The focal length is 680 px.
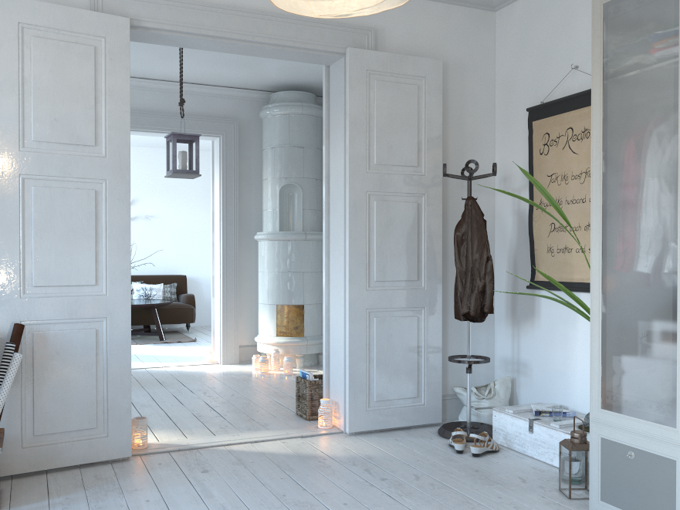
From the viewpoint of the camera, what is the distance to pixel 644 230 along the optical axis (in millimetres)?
5001

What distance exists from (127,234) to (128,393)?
0.84 metres

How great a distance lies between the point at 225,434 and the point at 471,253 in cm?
184

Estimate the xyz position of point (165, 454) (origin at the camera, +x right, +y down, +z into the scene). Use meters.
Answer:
(-0.96, 1.10, 3.73)

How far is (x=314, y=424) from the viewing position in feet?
14.5

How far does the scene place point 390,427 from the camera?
4243 millimetres

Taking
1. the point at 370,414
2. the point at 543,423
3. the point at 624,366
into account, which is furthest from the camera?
the point at 624,366

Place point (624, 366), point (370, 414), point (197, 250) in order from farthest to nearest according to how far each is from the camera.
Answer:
point (197, 250), point (624, 366), point (370, 414)

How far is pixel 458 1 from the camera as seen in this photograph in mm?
4530

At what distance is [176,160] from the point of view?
512 centimetres

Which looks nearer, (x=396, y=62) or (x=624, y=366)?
(x=396, y=62)

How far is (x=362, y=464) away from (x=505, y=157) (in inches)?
88.4

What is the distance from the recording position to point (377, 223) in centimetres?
421

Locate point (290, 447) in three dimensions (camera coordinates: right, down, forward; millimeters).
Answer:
(-282, 1098, 3885)

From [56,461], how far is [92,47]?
211cm

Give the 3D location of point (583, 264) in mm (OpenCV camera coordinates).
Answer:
(1379, 53, 3909)

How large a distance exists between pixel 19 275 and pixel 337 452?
1.90m

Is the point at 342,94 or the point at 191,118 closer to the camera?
the point at 342,94

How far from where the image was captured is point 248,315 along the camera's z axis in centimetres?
710

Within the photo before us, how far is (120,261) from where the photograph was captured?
11.7 feet

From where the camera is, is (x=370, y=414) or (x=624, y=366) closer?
(x=370, y=414)

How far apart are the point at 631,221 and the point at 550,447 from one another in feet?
7.44

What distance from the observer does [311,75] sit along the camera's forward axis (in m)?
6.50
